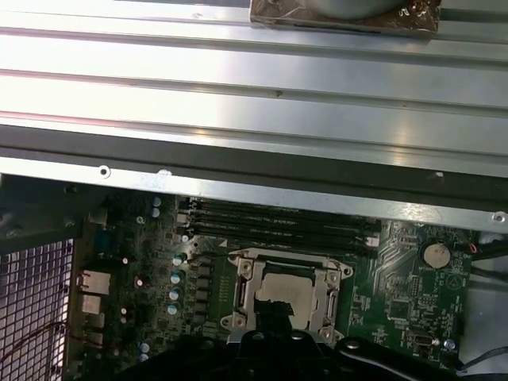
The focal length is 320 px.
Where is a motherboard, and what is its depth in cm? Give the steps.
Pixel: (177, 267)
Endpoints: (77, 282), (462, 321)
Size in pixels = sqrt((462 - 77)^2 + (321 - 282)^2) = 387 px
Actual size: about 30.9 cm
Depth = focal length * actual size / size in pixels = 320 * 30.9 / 387 = 25.6 cm
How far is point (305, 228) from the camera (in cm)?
25.9
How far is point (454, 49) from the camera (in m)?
0.269
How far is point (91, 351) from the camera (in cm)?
26.3
